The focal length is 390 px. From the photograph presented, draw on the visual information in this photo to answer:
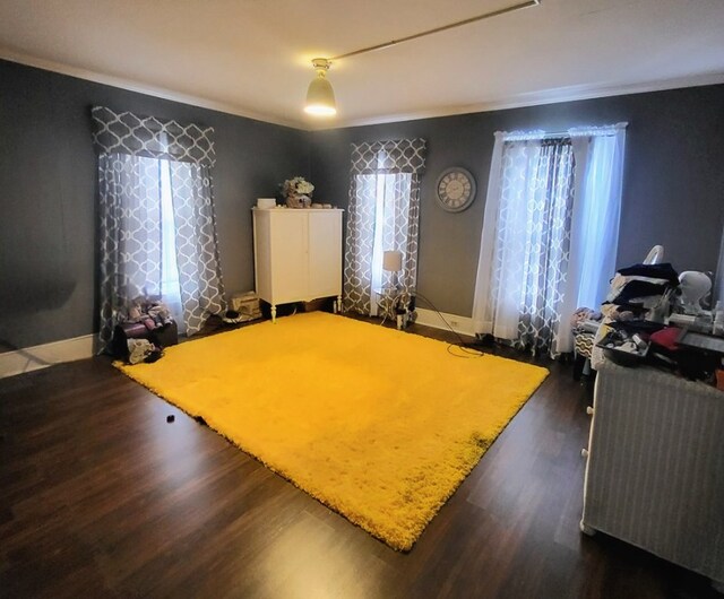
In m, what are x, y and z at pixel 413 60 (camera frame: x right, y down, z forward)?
(0.37, -1.70, 2.74)

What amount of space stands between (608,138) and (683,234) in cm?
100

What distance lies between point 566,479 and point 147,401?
276 cm

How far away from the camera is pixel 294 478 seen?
6.64 feet

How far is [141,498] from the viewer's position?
1877mm

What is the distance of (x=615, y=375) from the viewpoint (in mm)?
1560

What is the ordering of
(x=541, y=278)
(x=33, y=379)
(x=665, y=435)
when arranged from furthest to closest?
(x=541, y=278) → (x=33, y=379) → (x=665, y=435)

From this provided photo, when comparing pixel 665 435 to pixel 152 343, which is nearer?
pixel 665 435

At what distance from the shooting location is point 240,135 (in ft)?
14.8

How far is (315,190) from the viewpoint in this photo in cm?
550

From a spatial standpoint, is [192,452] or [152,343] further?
[152,343]

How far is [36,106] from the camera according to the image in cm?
307

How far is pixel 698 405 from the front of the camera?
1.43 metres

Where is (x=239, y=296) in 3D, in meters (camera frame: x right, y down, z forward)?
(-1.51, -0.03, 4.75)

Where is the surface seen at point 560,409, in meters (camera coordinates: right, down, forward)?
(1.44, 0.80, 2.79)

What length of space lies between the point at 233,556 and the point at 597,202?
3.72m

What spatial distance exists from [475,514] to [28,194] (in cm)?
395

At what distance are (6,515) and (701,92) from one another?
5.10 metres

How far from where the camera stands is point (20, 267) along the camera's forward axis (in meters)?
3.13

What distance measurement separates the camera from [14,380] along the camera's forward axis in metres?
3.08

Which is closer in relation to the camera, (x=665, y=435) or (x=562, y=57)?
(x=665, y=435)

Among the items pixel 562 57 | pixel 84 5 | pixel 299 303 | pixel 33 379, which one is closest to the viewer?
pixel 84 5

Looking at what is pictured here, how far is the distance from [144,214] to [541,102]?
3924mm
